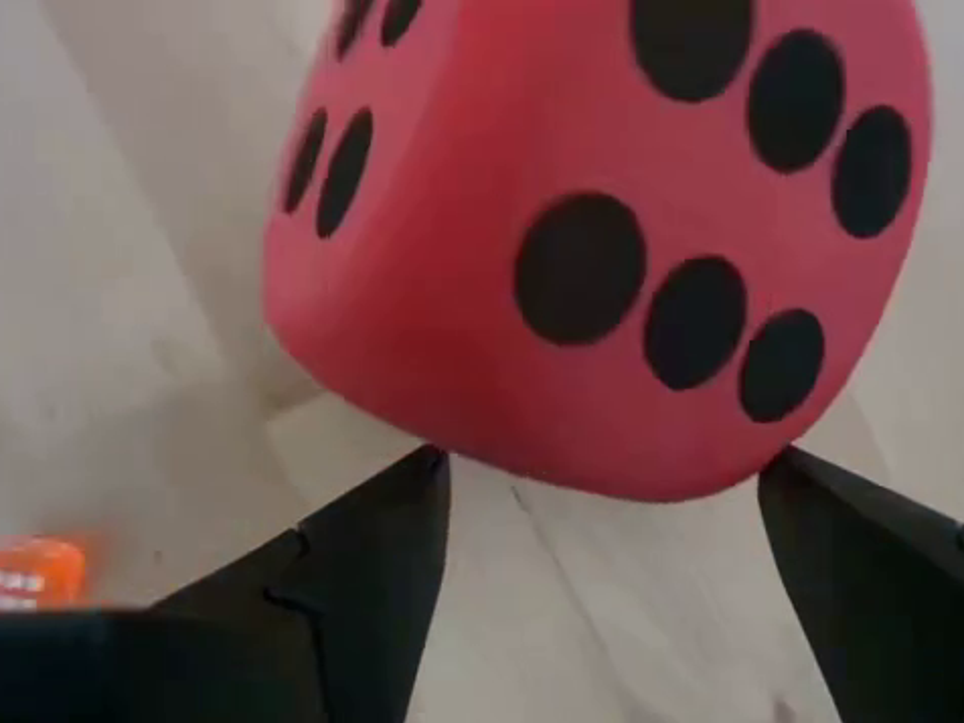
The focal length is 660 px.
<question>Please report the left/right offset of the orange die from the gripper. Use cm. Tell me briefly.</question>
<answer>Looks like 12.0 cm left.</answer>
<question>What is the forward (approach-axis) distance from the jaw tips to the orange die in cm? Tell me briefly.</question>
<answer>I'd say 1.7 cm.</answer>
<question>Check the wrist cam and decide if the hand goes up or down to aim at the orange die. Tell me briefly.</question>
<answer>Shift down, then it points at the orange die.</answer>
